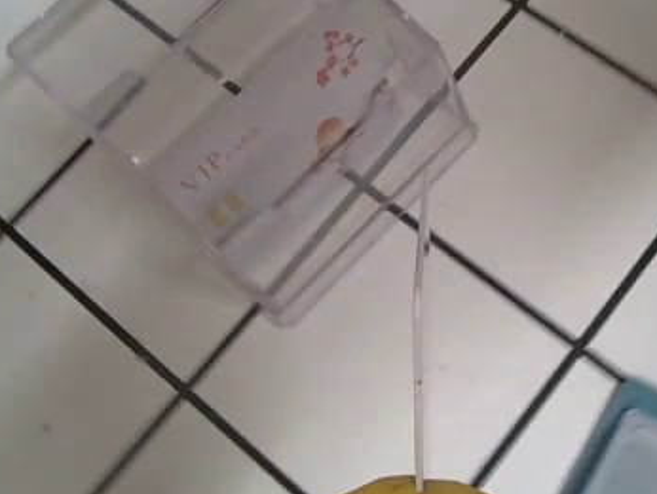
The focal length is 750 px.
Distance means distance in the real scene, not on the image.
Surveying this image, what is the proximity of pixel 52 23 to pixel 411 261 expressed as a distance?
0.186m

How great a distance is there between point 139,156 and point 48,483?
12.5 centimetres

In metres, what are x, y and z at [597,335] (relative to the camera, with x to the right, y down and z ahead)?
(0.095, 0.031, 0.256)

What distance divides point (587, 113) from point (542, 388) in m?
0.107

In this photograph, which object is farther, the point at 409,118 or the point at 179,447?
the point at 409,118

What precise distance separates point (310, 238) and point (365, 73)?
6.4 cm

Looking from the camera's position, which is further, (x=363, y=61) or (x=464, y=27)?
(x=464, y=27)

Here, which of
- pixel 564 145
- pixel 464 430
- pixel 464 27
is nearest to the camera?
pixel 464 430

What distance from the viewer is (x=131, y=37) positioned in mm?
324

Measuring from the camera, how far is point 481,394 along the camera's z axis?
10.13 inches

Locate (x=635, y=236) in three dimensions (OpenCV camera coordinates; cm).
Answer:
(11.2, -0.4, 26.4)

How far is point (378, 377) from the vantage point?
0.870 ft

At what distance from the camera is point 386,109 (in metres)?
0.285

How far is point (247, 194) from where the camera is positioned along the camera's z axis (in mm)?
267

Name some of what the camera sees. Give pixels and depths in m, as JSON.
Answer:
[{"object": "thin credit card", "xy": [418, 337], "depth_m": 0.265}]

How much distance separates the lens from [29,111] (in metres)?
0.321

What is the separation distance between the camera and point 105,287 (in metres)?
0.292

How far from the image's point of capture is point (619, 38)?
28.7 centimetres
